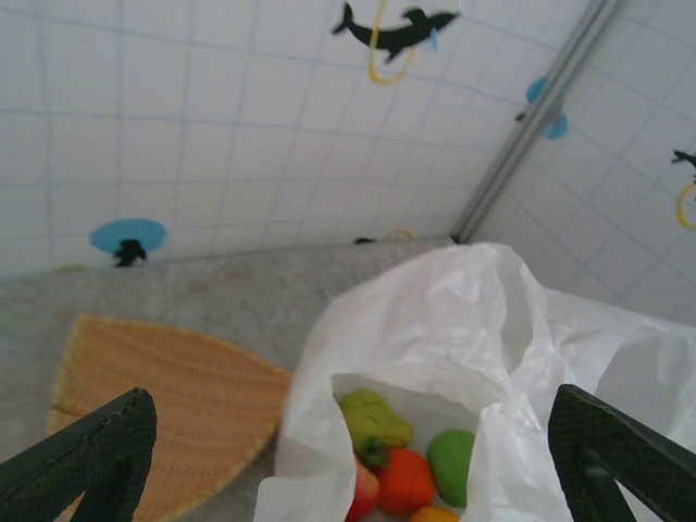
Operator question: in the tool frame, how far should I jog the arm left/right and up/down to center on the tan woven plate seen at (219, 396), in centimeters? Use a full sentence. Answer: The alignment correction needed for the tan woven plate seen at (219, 396) in the gripper's own frame is 13.5 cm to the left and 25.3 cm down.
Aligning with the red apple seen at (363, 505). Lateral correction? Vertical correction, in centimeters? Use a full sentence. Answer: You point straight at the red apple seen at (363, 505) after moving 1.3 cm to the right and 29.2 cm down.
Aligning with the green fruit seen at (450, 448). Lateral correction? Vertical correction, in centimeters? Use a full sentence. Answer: You point straight at the green fruit seen at (450, 448) after moving 9.9 cm to the right and 27.7 cm down.
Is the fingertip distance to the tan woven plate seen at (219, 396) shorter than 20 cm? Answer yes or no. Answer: No.
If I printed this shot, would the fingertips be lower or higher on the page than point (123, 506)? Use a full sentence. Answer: The fingertips are higher in the shot.
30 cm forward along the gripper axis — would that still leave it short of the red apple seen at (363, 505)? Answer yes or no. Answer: No.
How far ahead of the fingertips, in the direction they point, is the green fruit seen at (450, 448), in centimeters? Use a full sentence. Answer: In the gripper's forward direction, the gap from the tips to the green fruit seen at (450, 448) measures 21.4 cm.
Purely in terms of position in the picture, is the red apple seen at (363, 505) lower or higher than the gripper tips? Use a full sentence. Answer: The red apple seen at (363, 505) is lower in the picture.
